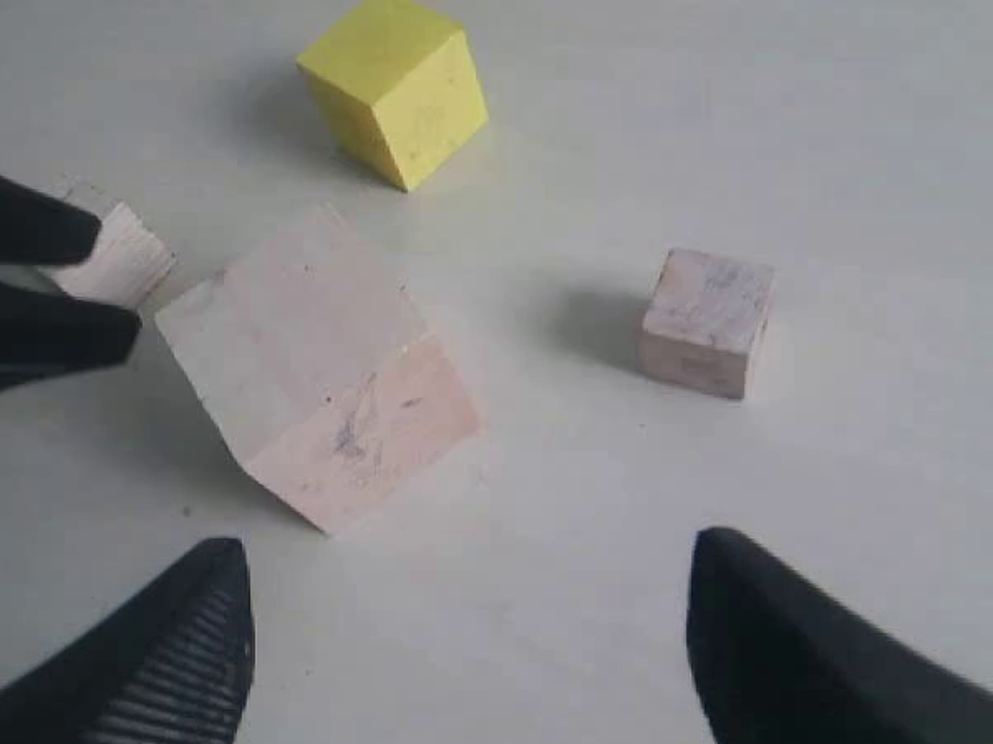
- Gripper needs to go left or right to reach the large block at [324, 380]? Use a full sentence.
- The lateral correction needed for the large block at [324, 380] is to the left.
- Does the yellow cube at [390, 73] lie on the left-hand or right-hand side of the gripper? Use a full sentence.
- With respect to the fingers, the yellow cube at [390, 73] is located on the left.
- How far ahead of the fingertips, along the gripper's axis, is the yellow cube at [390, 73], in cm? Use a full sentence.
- The forward distance from the fingertips along the approach axis to the yellow cube at [390, 73] is 29.3 centimetres.
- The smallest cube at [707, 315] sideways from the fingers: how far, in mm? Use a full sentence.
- The TCP must translate sideways to align with the smallest cube at [707, 315], by 89 millimetres to the right.
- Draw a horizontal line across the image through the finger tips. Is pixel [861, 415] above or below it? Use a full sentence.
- Pixel [861, 415] appears above the finger tips in the image.
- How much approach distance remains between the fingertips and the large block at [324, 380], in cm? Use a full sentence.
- The forward distance from the fingertips along the approach axis to the large block at [324, 380] is 15.1 centimetres.
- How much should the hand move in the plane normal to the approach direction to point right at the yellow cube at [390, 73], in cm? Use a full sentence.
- To center the yellow cube at [390, 73] on the tool axis, the gripper moves 2.9 centimetres to the left and 6.8 centimetres up.
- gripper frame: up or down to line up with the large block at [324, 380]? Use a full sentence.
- To aim directly at the large block at [324, 380], the end effector must shift, in its own frame, down.
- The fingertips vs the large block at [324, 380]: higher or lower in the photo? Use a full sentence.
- In the photo, the fingertips appear lower than the large block at [324, 380].
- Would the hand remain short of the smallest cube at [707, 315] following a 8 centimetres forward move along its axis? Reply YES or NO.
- YES
